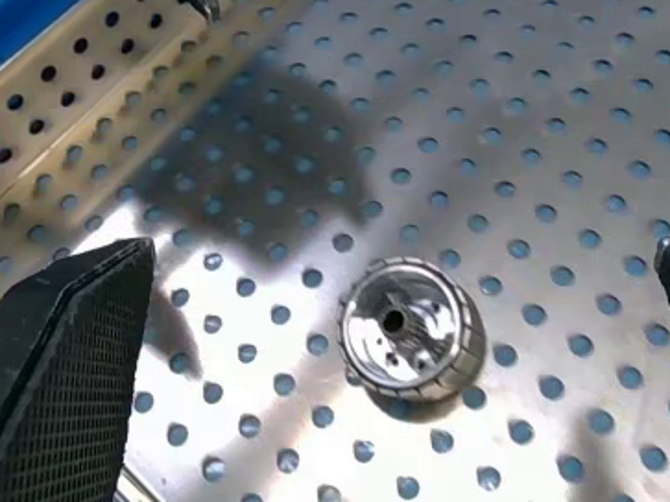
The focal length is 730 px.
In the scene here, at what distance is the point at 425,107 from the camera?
24.9 cm

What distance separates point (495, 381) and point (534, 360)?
1.2 centimetres

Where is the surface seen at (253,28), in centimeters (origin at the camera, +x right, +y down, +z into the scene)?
(-3.1, -8.6, 27.5)

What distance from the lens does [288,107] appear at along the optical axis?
0.257m

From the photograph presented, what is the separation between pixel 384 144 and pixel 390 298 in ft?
0.199

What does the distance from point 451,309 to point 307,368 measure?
4.5cm

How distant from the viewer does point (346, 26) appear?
0.268m

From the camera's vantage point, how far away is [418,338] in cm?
20.4

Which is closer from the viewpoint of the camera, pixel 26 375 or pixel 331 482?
pixel 26 375

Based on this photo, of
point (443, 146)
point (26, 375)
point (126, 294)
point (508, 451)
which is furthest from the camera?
point (443, 146)

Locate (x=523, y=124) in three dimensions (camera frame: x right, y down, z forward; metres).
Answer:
(0.062, -0.042, 0.240)

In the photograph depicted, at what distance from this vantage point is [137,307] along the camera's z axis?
97mm

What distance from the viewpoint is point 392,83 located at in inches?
10.04

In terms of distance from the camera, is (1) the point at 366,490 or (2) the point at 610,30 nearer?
(1) the point at 366,490

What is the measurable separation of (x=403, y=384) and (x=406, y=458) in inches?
0.78

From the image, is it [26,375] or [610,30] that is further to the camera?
[610,30]

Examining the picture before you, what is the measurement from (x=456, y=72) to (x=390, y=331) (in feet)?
0.332

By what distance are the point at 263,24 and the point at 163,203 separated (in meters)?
0.082

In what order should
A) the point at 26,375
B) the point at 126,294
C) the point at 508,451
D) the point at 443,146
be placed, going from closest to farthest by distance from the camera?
the point at 26,375 < the point at 126,294 < the point at 508,451 < the point at 443,146

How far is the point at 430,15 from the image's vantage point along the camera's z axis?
26.6 centimetres

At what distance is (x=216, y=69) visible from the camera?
0.883 feet

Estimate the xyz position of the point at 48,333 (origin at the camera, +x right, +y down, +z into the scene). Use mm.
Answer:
(-28, 8, 72)

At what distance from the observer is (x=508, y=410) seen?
203 millimetres
